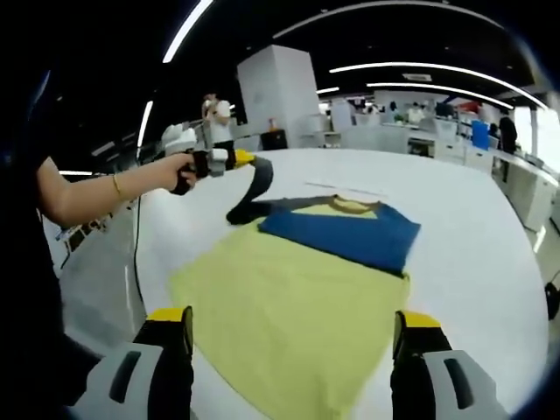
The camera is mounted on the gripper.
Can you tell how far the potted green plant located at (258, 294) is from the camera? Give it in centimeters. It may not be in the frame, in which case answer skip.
skip
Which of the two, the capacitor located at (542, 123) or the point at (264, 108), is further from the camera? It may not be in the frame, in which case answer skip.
skip
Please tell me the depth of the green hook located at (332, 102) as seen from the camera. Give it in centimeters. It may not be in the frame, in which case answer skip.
skip
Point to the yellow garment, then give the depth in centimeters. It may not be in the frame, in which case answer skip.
(288, 298), 23.6cm
